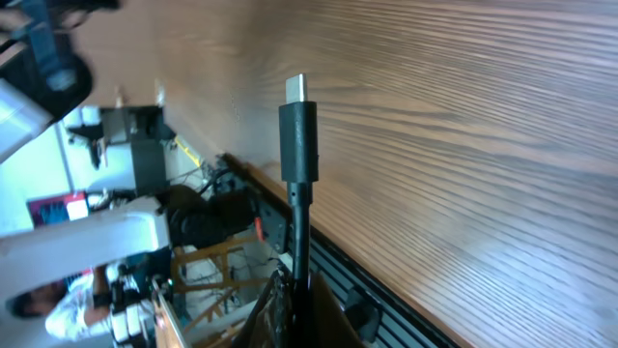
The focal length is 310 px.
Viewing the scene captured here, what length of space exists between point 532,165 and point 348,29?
21.3 cm

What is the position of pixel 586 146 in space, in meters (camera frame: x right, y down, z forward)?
(0.177, -0.017, 0.196)

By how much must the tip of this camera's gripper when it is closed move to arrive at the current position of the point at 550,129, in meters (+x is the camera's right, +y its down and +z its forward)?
(0.164, -0.064, 0.113)

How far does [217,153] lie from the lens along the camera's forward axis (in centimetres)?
66.5

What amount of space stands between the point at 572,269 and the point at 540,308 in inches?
1.67

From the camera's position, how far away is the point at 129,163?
3470 mm

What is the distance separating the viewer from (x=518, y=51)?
213 millimetres

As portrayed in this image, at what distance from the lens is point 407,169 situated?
0.303 metres

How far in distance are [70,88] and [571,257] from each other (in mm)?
441

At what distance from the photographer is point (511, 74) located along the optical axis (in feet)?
0.719

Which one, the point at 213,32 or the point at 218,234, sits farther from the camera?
the point at 213,32

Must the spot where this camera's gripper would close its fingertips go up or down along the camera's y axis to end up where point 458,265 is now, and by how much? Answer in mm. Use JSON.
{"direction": "down", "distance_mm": 48}

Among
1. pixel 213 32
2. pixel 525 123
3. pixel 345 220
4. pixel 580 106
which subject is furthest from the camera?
pixel 213 32

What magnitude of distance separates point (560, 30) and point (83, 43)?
939 millimetres

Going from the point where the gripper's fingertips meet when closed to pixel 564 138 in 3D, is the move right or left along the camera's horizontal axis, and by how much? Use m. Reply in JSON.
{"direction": "right", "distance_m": 0.170}

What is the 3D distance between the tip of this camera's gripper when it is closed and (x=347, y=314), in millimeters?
300

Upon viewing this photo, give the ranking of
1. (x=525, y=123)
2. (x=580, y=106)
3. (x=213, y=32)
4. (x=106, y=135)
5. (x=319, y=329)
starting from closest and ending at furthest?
(x=319, y=329), (x=580, y=106), (x=525, y=123), (x=213, y=32), (x=106, y=135)

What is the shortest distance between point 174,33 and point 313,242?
60.9cm

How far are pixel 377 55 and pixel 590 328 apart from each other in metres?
0.269

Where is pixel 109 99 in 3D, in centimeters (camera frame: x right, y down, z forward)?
(-54.6, -20.4, 86.2)

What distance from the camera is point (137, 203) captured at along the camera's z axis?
409 mm

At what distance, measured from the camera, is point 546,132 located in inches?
8.28

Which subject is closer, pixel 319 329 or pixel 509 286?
pixel 319 329

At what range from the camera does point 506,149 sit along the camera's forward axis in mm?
232

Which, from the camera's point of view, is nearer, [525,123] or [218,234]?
[525,123]

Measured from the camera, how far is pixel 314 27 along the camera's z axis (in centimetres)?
36.3

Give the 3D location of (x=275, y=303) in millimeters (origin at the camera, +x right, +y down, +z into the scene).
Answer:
(-7, 30, 71)
